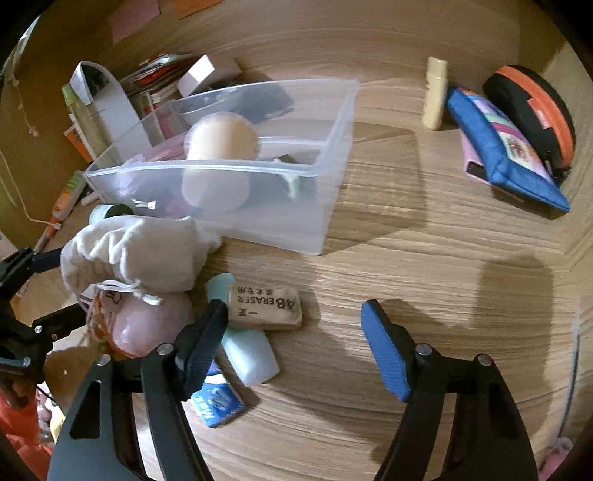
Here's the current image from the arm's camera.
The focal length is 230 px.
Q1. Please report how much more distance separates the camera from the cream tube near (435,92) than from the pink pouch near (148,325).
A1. 9.1 centimeters.

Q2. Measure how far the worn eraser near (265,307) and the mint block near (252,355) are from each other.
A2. 2.7 centimeters.

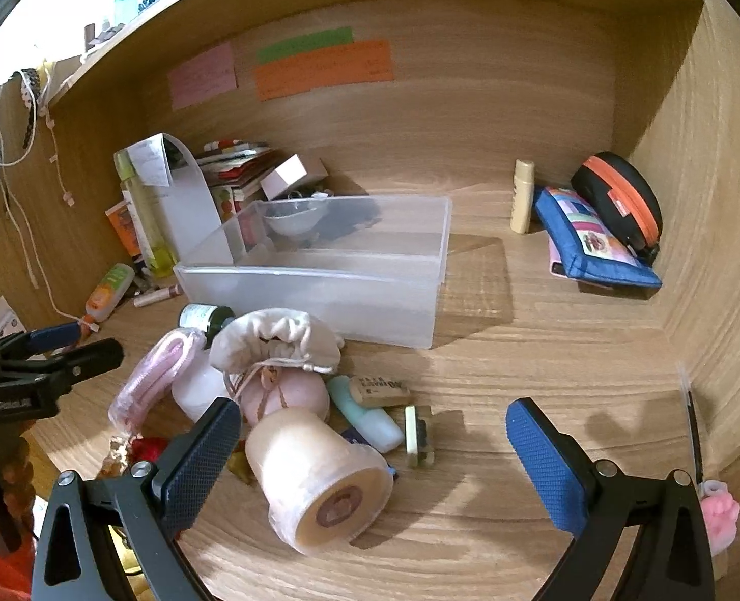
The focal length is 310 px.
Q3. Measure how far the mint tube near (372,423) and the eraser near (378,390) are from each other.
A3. 2.3 centimeters.

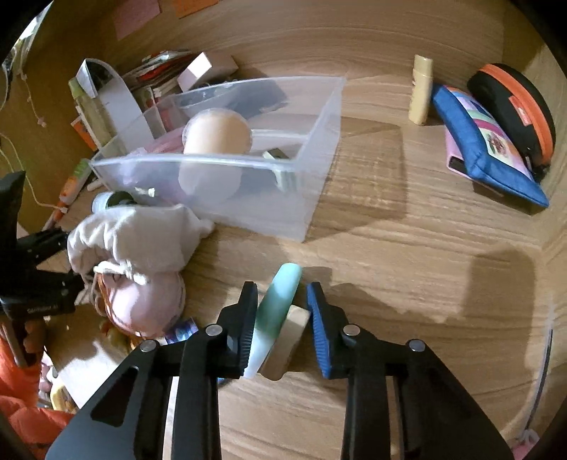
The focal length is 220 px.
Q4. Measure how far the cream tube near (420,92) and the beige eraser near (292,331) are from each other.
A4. 30.2 centimeters.

